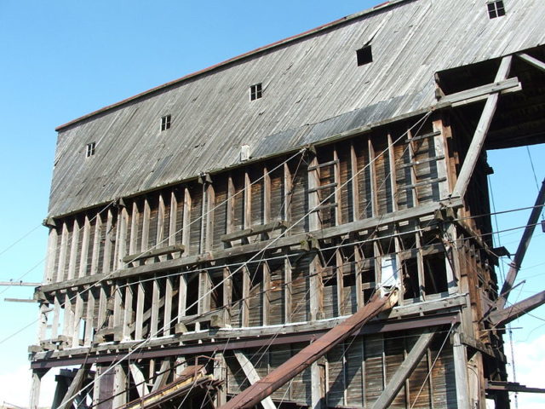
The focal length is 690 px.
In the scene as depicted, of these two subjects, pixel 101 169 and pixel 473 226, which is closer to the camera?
pixel 473 226

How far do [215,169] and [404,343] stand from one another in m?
9.76

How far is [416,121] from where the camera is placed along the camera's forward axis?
68.3ft

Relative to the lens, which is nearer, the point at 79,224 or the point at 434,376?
the point at 434,376

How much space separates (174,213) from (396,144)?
8973 mm

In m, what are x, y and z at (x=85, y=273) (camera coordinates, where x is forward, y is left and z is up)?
(27.72, 7.54, -2.76)

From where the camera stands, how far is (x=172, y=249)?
2467cm

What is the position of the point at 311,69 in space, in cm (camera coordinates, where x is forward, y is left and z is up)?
(2444, -138, 480)

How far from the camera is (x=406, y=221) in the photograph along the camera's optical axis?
19953mm

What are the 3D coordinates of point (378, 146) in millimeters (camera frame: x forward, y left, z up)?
(21469, -3312, 1795)

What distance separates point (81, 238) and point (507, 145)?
17.4 metres

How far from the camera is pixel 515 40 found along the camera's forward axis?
802 inches

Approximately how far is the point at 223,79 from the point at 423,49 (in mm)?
8570

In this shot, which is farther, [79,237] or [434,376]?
[79,237]

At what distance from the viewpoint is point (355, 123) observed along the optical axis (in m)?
22.0

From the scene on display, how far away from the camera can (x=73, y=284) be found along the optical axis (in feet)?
90.2

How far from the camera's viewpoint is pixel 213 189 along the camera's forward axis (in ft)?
81.9

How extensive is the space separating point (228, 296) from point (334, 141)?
619cm

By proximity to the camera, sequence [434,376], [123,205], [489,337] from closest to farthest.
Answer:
[434,376] → [489,337] → [123,205]

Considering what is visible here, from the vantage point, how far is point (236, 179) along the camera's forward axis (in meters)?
24.5

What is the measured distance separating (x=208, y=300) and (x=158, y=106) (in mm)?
9661

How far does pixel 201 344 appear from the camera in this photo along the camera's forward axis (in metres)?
22.8

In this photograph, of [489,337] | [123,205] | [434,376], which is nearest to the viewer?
[434,376]
